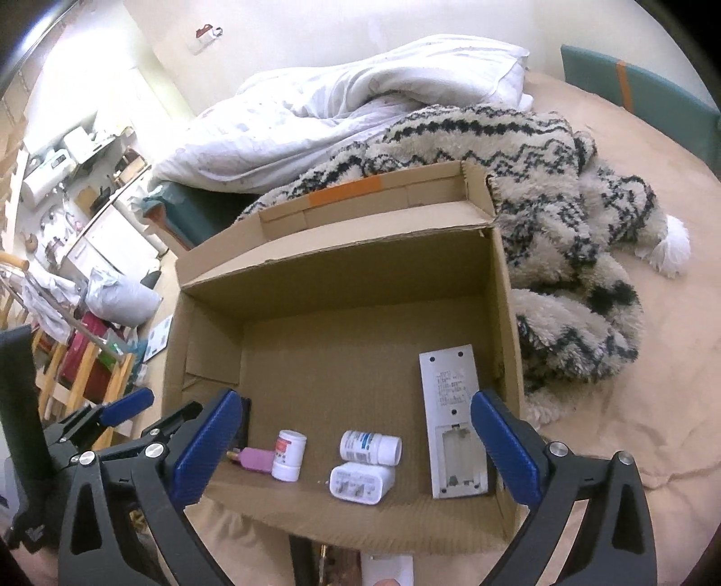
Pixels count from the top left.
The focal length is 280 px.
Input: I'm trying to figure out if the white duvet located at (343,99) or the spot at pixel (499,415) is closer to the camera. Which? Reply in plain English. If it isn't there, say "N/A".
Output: I'd say the spot at pixel (499,415).
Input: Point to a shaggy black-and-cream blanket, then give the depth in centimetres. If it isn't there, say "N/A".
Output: (563,217), 20.0 centimeters
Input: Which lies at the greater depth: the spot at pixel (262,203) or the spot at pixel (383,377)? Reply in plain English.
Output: The spot at pixel (262,203).
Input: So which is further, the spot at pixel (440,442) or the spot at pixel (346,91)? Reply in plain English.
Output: It would be the spot at pixel (346,91).
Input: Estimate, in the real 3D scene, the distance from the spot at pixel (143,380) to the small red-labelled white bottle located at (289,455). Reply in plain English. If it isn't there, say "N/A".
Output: Around 155.7 centimeters, point to point.
